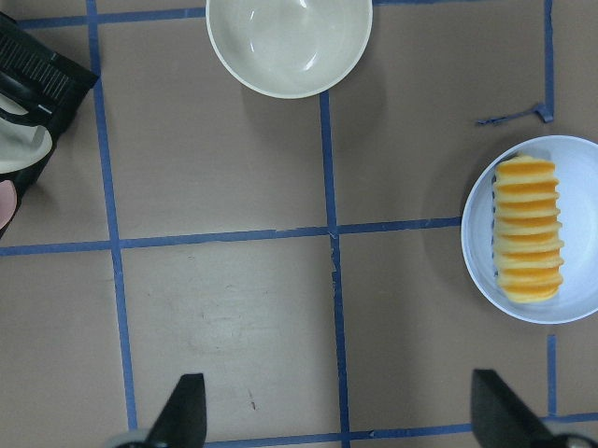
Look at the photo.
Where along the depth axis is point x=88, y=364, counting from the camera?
roughly 48.8 centimetres

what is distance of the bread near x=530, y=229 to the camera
roughly 44.3 centimetres

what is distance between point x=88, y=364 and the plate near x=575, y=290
roughly 54.6 centimetres

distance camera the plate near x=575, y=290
roughly 48.0 centimetres

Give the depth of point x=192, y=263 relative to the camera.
roughly 47.3 centimetres

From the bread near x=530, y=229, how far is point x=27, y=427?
roughly 59.5 centimetres

